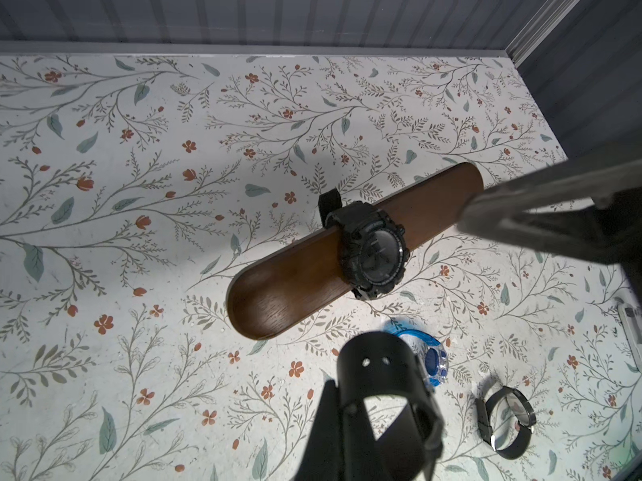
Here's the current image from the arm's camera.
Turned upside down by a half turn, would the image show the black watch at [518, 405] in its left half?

yes

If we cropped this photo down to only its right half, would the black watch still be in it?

yes

